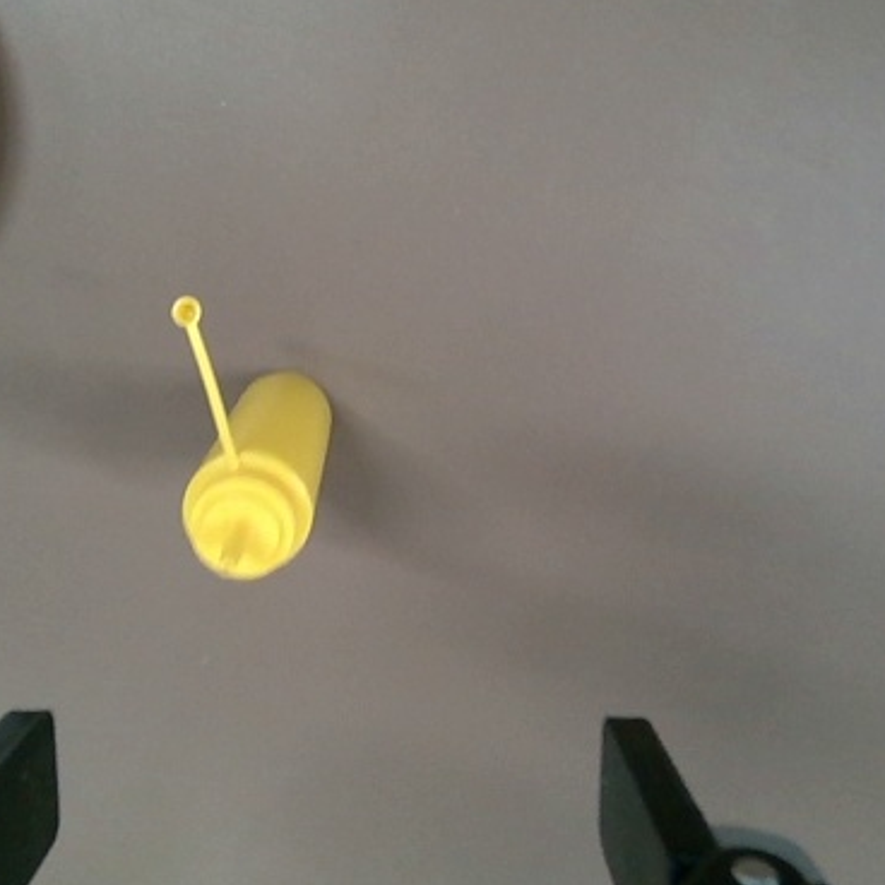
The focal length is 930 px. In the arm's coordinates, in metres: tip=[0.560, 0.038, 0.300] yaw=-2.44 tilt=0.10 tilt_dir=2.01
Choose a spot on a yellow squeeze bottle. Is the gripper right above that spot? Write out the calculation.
Yellow squeeze bottle: at (251, 501)
Going straight down, the gripper lands at: (385, 389)
Offset right in the image ≈ -0.044 m
Offset up in the image ≈ -0.010 m
Image right, in the arm's axes = (cos(yaw), sin(yaw)) = (cos(-2.44), sin(-2.44)) = (-0.764, -0.645)
Image up, in the arm's axes = (-sin(yaw), cos(yaw)) = (0.645, -0.764)
Move = offset right × image right + offset up × image up = -0.044 × (-0.764, -0.645) + (-0.010) × (0.645, -0.764) = (0.027, 0.036) m
Target = tip + move = (0.560, 0.038) + (0.027, 0.036) = (0.587, 0.074) m
Length of the move = √(0.027² + 0.036²) = 0.045 m
Lined up (within 0.02 m)? 0.045 ≥ 0.02, so no
